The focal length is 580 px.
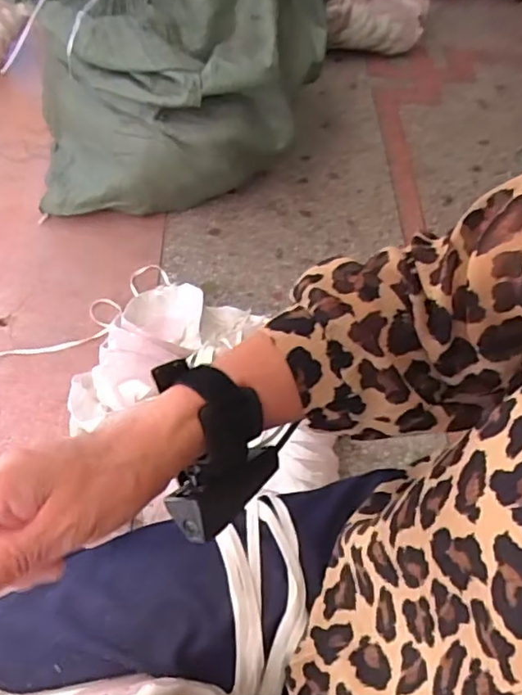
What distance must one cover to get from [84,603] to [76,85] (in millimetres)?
1038

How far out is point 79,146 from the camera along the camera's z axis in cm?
119.1

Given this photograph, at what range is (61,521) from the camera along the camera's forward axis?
0.813 feet

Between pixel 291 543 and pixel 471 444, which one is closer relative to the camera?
pixel 471 444

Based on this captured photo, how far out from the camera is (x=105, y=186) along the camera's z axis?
3.919 ft

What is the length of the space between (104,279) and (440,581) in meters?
0.992

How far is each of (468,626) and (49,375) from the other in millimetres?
909

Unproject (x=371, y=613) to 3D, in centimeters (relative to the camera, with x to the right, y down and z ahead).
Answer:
(6.4, 15.7, 34.2)

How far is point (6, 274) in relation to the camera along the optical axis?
1127 millimetres

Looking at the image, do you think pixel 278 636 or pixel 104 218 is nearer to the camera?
pixel 278 636

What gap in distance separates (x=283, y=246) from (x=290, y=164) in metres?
0.274

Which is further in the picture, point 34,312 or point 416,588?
point 34,312

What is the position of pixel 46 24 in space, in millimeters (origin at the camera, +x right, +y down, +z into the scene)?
(-391, -586, 1042)

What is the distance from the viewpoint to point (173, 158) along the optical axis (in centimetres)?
114.9

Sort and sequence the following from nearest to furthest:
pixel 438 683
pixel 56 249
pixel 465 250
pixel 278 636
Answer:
pixel 438 683
pixel 465 250
pixel 278 636
pixel 56 249

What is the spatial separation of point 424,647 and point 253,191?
1.216 metres

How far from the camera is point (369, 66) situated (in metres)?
1.830

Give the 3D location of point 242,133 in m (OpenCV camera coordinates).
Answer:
(-0.038, -0.411, 1.136)

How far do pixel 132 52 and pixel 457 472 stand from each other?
0.994 metres

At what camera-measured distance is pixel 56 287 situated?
43.81 inches

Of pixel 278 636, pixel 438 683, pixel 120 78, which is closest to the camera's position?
pixel 438 683

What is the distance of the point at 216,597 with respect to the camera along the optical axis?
1.336ft

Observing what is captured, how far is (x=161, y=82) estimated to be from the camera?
3.401 feet
